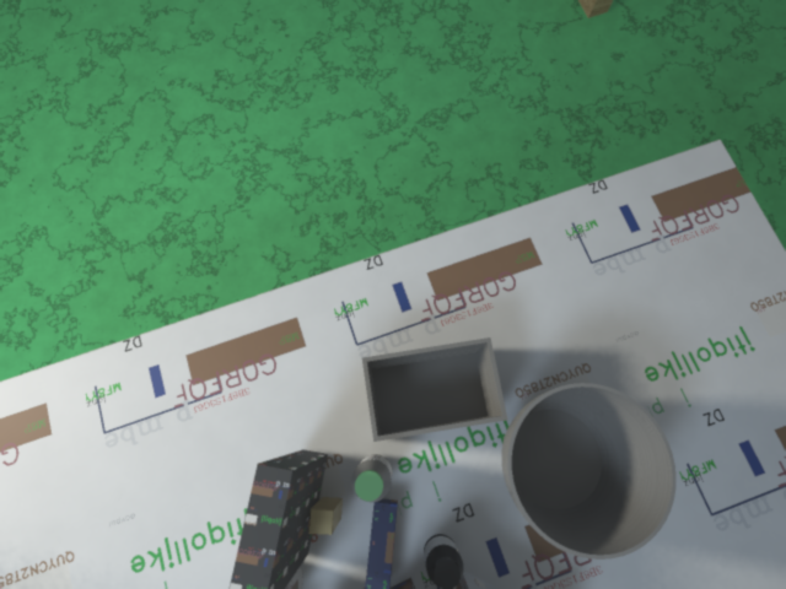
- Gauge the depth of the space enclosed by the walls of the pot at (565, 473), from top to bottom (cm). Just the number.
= 13.4
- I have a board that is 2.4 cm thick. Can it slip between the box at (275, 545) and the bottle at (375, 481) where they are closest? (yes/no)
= Yes
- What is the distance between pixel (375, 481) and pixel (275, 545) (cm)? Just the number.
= 12.4
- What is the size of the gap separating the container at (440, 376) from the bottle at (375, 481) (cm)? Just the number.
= 2.0
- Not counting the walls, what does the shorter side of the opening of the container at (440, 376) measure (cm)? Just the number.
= 8.9
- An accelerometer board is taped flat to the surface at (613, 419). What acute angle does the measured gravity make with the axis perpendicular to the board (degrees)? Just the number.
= 80
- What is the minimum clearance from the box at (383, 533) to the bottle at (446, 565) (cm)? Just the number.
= 3.9
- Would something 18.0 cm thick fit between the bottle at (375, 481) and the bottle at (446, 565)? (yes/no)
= No
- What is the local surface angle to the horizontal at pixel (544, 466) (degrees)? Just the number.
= 0
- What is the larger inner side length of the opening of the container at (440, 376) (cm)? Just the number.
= 15.0
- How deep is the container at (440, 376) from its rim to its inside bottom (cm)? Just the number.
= 9.6
